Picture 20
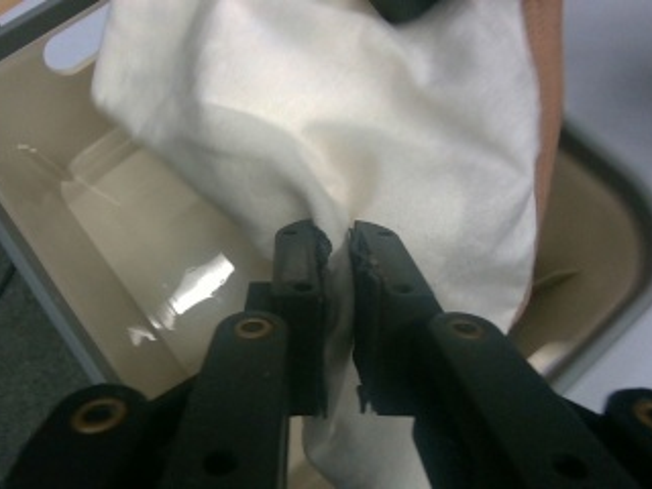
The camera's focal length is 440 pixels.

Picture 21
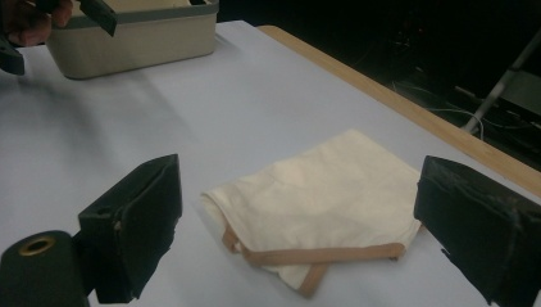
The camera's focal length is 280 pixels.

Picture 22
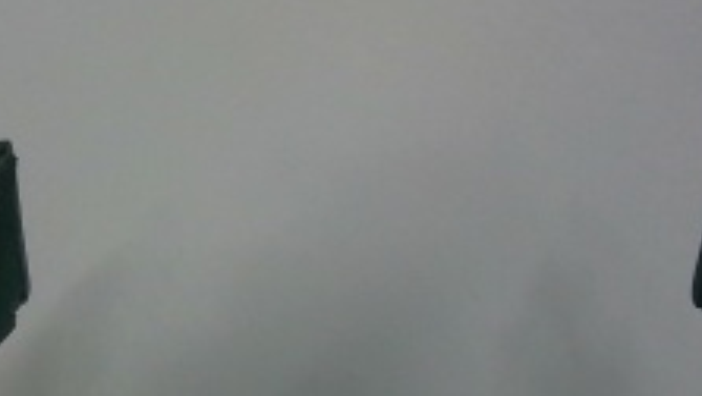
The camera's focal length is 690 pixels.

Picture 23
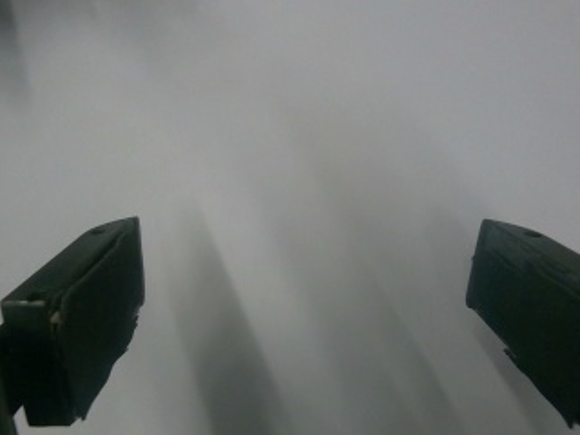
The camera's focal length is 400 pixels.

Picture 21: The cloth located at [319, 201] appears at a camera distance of 0.278 metres.
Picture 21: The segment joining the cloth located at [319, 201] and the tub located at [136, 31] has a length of 0.352 metres.
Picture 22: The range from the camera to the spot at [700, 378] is 0.141 metres.
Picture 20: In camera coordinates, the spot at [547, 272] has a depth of 0.230 metres.
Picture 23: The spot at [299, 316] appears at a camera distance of 0.125 metres.
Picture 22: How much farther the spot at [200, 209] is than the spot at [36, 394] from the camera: 0.030 metres.
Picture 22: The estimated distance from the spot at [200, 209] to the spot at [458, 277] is 0.063 metres.
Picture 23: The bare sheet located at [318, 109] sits 0.165 metres from the camera.
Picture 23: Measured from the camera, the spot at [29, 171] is 0.150 metres away.
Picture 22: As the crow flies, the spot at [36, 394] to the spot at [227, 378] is 0.039 metres.
